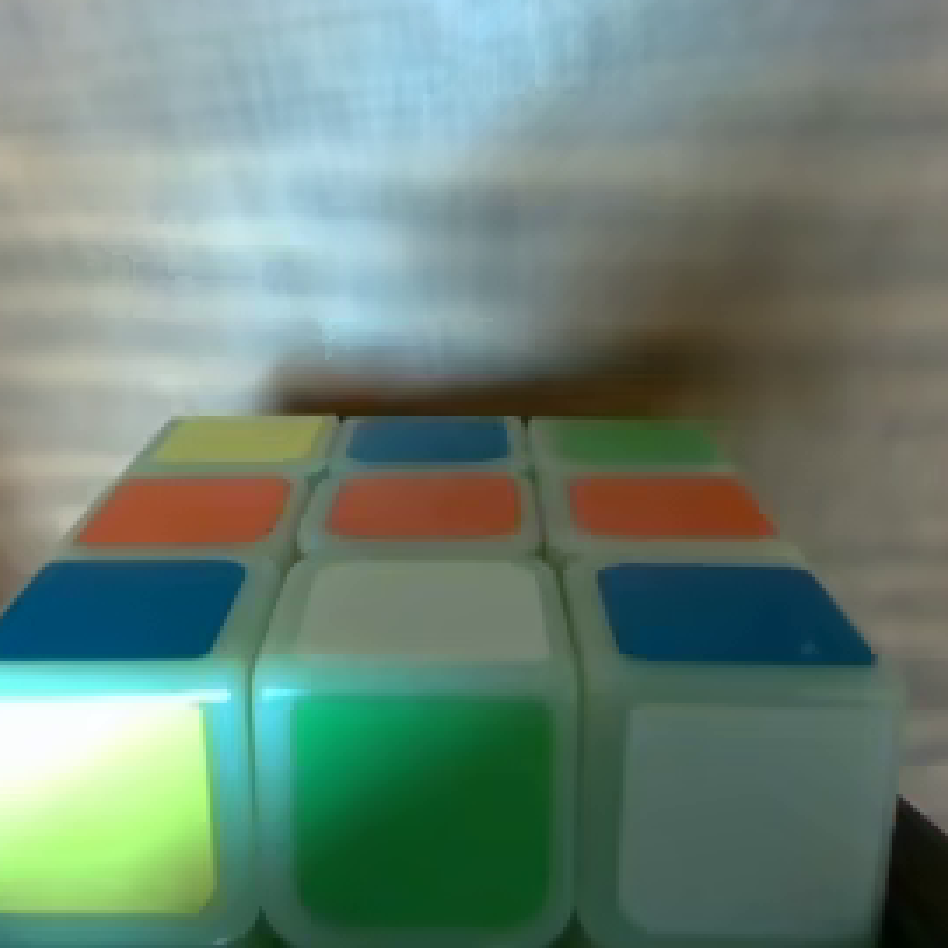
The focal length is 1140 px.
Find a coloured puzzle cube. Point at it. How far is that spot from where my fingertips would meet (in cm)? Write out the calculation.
Where the fingertips would meet: pixel (411, 800), depth ~ 9.5 cm
Coloured puzzle cube: pixel (92, 701), depth ~ 6.3 cm
Forward = object depth - fingertip depth = 6.3 - 9.5 = -3.2 cm
Right of the fingertips ~ -1.8 cm
Down from the fingertips ~ -1.7 cm
Distance = sqrt(forward**2 + right**2 + down**2) = sqrt((-3.2)**2 + (-1.8)**2 + (-1.7)**2) = 4.0 cm
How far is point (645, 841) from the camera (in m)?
0.064
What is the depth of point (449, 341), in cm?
13.7
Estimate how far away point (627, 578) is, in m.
0.074
